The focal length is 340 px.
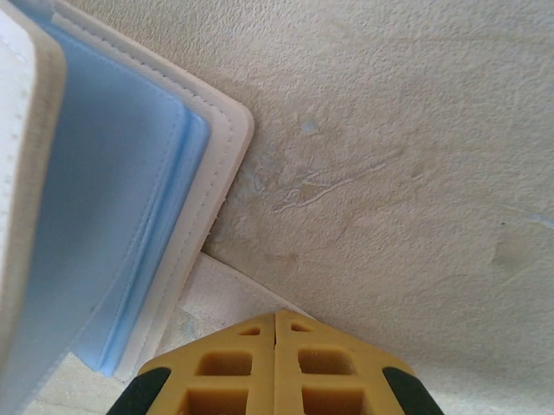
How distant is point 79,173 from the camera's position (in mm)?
87

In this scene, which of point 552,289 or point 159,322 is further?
point 159,322

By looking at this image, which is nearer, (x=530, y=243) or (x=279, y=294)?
(x=530, y=243)

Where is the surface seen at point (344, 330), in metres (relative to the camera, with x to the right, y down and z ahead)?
(0.018, 0.032, 0.088)

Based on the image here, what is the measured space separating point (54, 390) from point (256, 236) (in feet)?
0.456

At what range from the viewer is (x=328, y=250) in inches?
3.20

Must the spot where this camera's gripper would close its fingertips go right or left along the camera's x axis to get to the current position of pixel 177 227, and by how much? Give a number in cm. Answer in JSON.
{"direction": "left", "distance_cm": 2.6}

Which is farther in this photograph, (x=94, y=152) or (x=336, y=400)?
(x=94, y=152)

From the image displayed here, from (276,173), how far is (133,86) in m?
0.039

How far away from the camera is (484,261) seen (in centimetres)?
7.0

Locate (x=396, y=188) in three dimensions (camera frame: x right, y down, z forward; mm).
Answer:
(25, -3, 71)

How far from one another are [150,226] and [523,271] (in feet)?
0.283

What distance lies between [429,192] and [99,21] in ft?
0.282

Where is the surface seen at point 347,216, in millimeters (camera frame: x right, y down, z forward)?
(16, 3, 77)

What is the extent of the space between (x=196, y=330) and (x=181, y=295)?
0.014m

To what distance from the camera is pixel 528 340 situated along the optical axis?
0.072 meters

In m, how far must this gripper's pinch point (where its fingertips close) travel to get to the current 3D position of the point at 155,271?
0.038

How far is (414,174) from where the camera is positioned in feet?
0.225

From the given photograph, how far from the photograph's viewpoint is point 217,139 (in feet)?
0.256

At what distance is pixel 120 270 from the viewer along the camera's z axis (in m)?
0.097

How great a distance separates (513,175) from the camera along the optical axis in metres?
0.063

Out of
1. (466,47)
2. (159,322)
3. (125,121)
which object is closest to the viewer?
(466,47)

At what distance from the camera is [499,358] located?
0.076m

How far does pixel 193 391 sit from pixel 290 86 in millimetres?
61

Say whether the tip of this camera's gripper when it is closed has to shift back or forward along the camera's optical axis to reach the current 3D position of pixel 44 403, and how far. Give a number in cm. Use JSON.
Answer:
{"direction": "forward", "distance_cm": 6.7}

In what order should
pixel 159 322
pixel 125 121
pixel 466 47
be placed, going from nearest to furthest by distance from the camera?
pixel 466 47 → pixel 125 121 → pixel 159 322

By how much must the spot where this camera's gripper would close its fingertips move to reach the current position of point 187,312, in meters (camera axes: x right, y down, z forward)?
(-0.028, -0.001, 0.011)
